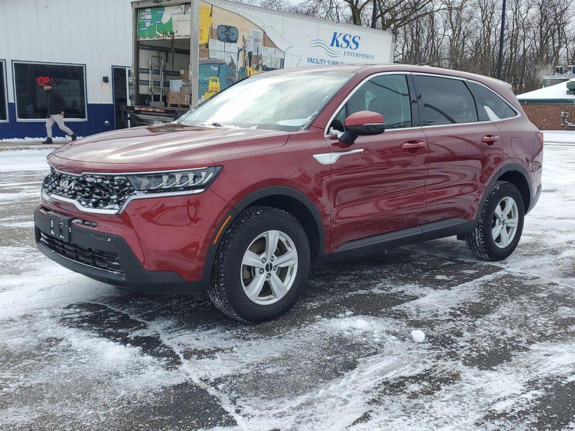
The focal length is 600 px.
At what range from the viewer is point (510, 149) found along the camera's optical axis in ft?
18.4

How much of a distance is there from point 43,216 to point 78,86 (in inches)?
628

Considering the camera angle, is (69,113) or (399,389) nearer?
(399,389)

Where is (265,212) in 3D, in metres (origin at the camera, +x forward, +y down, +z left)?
(3.81, -0.02, 0.14)

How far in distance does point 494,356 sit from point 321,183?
61.3 inches

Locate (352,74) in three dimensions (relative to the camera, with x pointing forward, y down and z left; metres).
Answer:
(4.62, -1.09, -0.50)

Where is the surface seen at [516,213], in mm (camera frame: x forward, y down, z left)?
(5816, -17, -2230)

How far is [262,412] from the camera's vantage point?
288 centimetres

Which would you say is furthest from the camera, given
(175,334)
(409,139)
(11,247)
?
(11,247)

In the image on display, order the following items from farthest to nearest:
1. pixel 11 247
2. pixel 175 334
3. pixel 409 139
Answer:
pixel 11 247 → pixel 409 139 → pixel 175 334

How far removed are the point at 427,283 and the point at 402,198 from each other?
2.66ft

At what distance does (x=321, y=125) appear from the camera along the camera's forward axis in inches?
167

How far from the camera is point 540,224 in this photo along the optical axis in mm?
7562

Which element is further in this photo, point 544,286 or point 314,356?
point 544,286

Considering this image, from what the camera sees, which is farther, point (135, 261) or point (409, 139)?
point (409, 139)

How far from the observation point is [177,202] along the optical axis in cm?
345

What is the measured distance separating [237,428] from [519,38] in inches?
2345

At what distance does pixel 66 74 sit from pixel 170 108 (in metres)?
6.24

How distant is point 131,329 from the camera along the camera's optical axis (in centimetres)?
384

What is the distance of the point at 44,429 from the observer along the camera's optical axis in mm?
2701

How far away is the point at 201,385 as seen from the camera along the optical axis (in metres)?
3.13

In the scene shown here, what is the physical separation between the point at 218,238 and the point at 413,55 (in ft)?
166

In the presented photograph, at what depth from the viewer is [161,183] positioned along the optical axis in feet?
11.3
